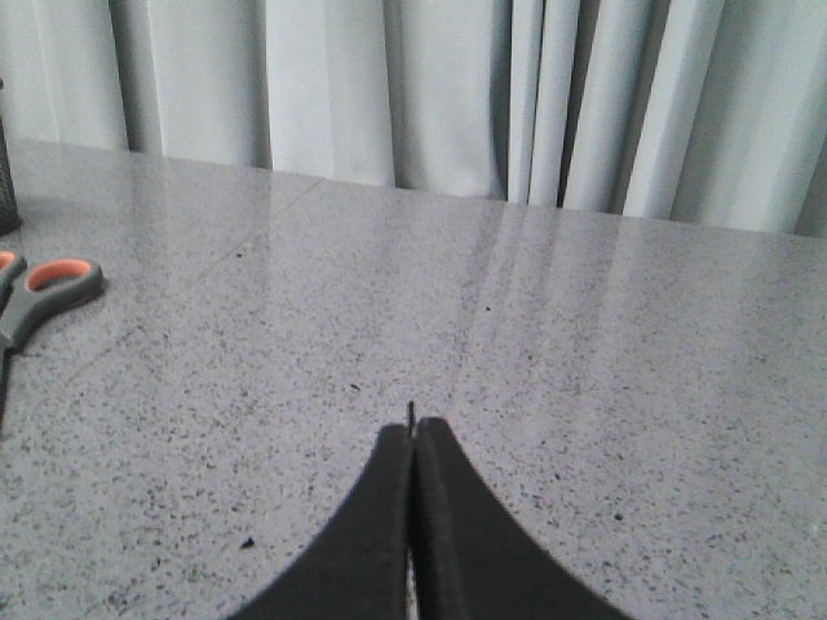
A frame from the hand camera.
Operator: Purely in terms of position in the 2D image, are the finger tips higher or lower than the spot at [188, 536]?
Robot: higher
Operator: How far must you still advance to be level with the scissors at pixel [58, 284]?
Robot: about 0.247 meters
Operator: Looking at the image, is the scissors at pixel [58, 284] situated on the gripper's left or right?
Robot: left
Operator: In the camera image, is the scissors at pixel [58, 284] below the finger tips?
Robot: no
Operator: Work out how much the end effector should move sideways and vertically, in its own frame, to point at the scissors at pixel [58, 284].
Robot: 0.202 meters to the left, then 0.050 meters down
